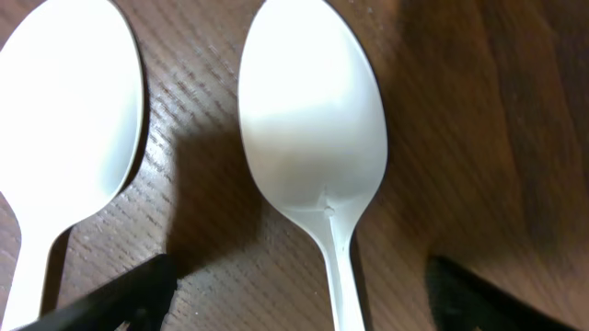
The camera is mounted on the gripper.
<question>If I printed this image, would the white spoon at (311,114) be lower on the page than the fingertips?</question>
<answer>no</answer>
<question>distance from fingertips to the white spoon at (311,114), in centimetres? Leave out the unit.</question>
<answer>5.1</answer>
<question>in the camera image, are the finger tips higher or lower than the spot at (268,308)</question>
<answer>higher</answer>
